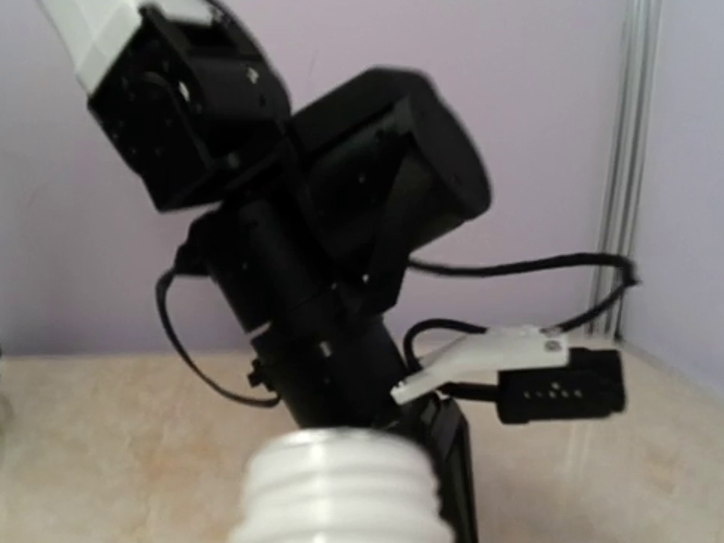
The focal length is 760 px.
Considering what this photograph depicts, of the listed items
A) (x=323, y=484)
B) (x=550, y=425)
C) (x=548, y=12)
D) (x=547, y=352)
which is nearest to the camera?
(x=323, y=484)

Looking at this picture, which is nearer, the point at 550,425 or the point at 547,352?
the point at 547,352

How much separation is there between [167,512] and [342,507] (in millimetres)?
429

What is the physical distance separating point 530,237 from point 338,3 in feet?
1.211

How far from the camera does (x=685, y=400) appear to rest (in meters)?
0.748

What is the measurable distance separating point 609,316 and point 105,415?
25.79 inches

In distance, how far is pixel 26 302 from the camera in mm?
741

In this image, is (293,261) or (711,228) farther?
(711,228)

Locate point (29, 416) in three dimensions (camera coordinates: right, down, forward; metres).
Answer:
(-0.272, 0.120, 0.586)

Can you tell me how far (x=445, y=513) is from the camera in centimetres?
30.9

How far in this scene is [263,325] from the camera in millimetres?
326

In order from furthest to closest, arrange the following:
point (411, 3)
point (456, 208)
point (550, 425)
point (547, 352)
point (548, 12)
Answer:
point (548, 12)
point (411, 3)
point (550, 425)
point (547, 352)
point (456, 208)

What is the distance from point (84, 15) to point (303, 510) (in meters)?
0.303

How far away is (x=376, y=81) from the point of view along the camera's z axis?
11.31 inches

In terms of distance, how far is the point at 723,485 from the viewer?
0.572 metres

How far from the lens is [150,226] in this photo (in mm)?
766

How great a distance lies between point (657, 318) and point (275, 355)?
0.708m

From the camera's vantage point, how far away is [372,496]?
9.2 centimetres

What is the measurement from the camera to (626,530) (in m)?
0.505

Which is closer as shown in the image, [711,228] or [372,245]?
[372,245]

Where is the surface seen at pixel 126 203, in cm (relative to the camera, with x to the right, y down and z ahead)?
(-24.0, -6.9, 75.1)

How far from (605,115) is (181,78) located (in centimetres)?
73.9

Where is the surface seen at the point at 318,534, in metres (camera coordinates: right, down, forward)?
(-0.005, 0.031, 0.087)
